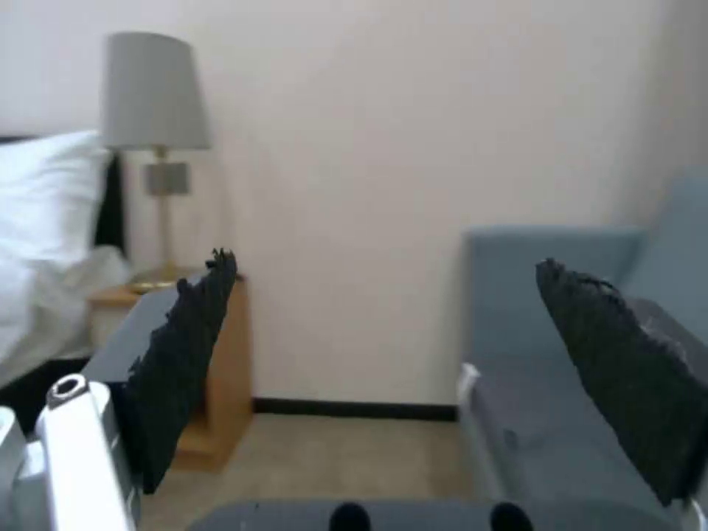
> the depth at the spot at pixel (485, 268) (meters)? Digits only.
1.18
> Please tell me the depth of the spot at pixel (418, 411) as seen from the camera. Measure in meters. Digits only.
1.42
> how far away is the spot at pixel (366, 217) from the camera in this shot
Measure in meters. Digits only.
1.35
> In this photo, does the spot at pixel (423, 409) lie less than 3.2 metres from the point the shot was taken from? Reply YES or NO.
YES
> the depth at the spot at pixel (576, 120) (meters)? Digits only.
1.23
